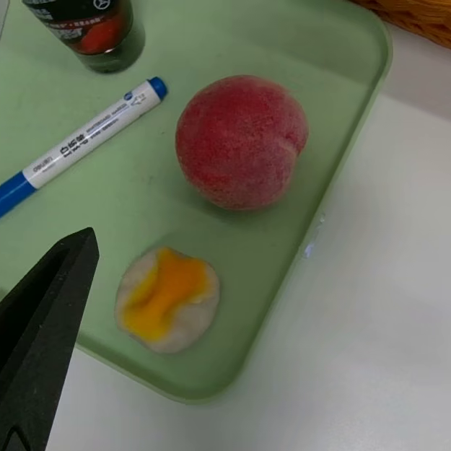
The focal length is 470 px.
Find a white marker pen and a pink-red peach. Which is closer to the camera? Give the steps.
White marker pen: pixel (140, 99), depth ≈ 29.8 cm
Pink-red peach: pixel (242, 127), depth ≈ 22.6 cm
Compare the depths: 22.6 < 29.8
Answer: pink-red peach
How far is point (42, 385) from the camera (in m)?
0.09
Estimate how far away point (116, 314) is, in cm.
25.8
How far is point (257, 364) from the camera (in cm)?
28.4
